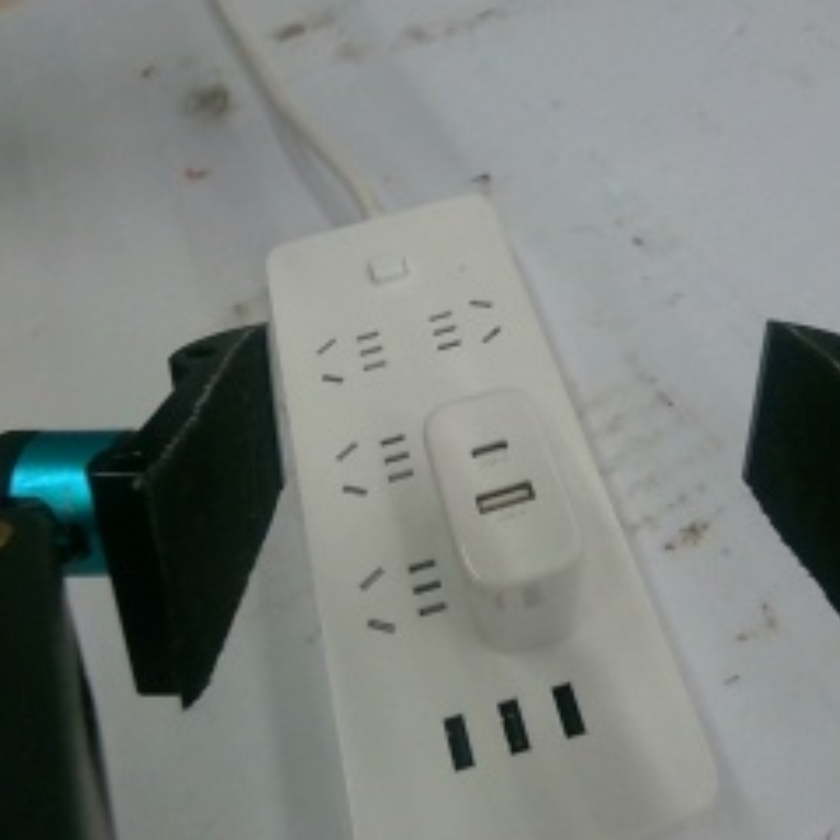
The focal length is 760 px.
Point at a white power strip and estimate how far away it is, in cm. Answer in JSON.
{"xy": [530, 743], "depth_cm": 18.3}
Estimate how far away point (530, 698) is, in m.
0.189
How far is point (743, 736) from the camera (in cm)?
20.5
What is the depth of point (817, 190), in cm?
30.6
